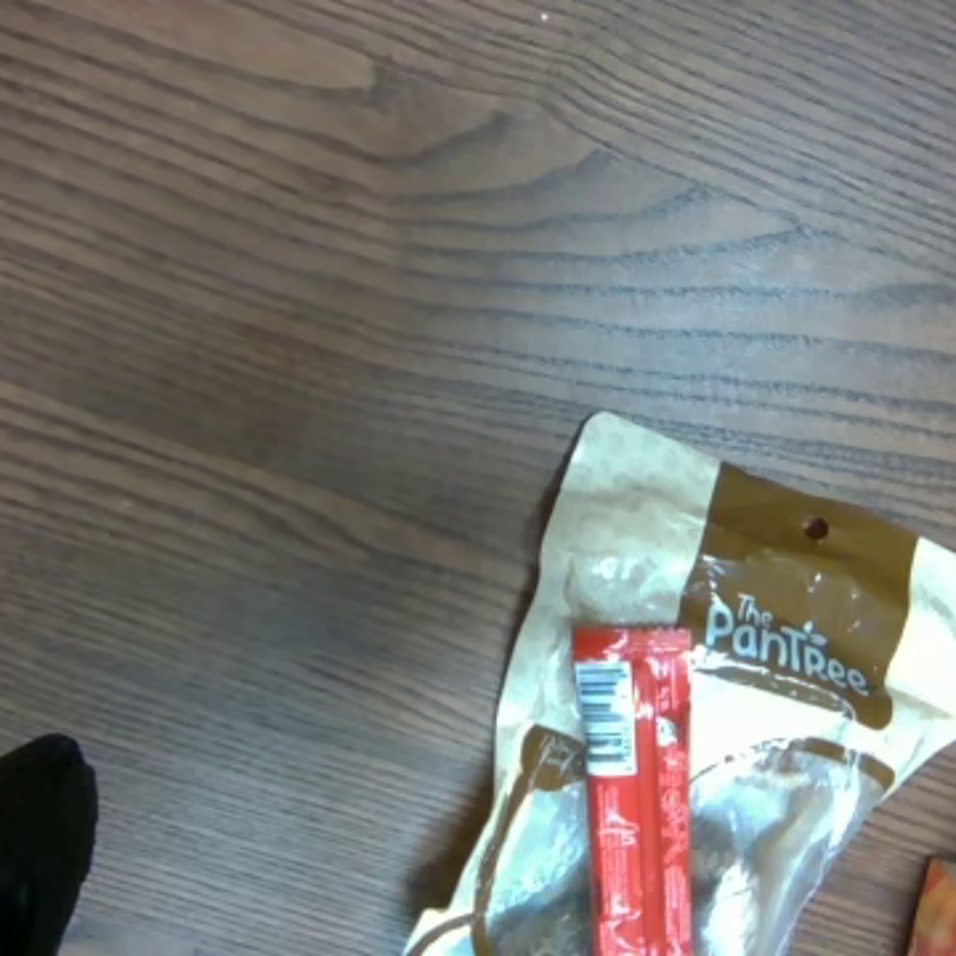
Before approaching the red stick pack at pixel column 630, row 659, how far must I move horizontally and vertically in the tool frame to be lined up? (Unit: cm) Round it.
Move the gripper 3 cm right and 8 cm down.
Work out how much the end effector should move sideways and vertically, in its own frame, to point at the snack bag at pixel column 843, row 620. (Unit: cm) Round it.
To center the snack bag at pixel column 843, row 620 on the tool axis, the gripper moves 9 cm right and 8 cm down.
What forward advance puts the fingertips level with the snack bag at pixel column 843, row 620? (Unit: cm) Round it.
Close to 14 cm.
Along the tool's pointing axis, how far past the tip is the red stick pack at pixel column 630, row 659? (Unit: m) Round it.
About 0.13 m along the axis.
